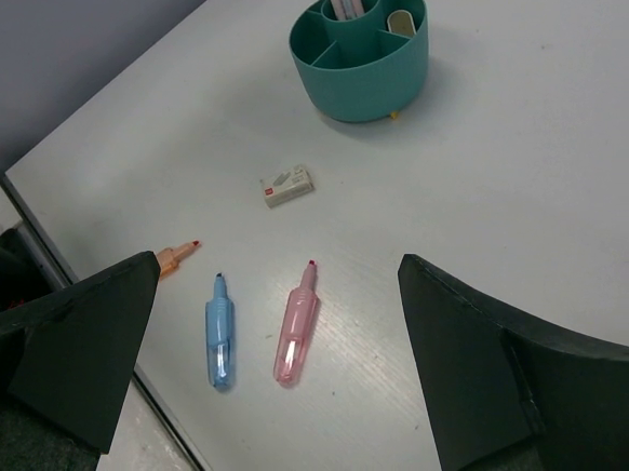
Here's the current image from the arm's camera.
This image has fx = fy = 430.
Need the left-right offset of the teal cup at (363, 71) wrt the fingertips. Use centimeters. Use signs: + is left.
-7.3

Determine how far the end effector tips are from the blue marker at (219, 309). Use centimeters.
28.2

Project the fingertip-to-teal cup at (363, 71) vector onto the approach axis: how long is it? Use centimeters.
29.0

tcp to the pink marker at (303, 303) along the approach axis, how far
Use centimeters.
10.4

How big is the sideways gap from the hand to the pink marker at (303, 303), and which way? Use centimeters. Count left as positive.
-1.5

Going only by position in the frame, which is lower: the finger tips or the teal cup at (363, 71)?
the finger tips

